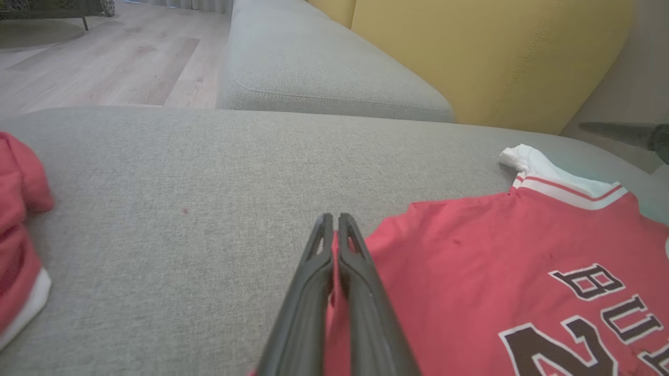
hey which is further back, the spot at (361, 291) or the spot at (284, 43) -> the spot at (284, 43)
Please report the distance between the lens and the spot at (587, 40). -> 50.6cm
Need depth of the spot at (75, 278) from the camera. -> 12.7cm
Which one is farther, camera-wise: the spot at (362, 90) or the spot at (395, 63)? -> the spot at (395, 63)
Depth to the spot at (344, 15), please. -> 142.4cm
In the actual world, the spot at (344, 15) is how far from the spot at (395, 63)? -> 90.3cm
Between the spot at (587, 40) and the spot at (75, 278), what's the distance? -> 85.0cm
